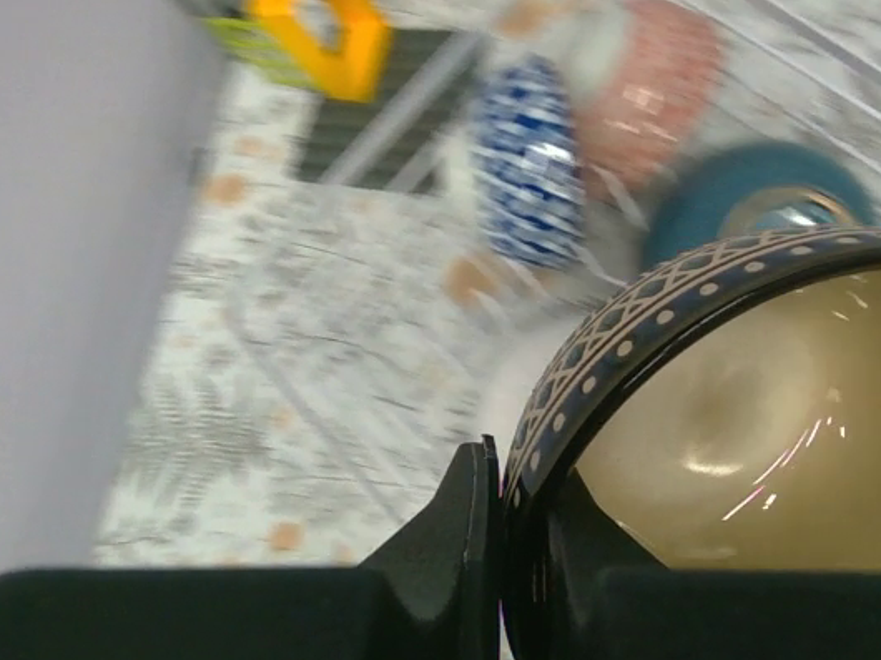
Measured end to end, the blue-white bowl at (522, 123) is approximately 10.1 cm.
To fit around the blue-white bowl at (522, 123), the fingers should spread 5.1 cm.
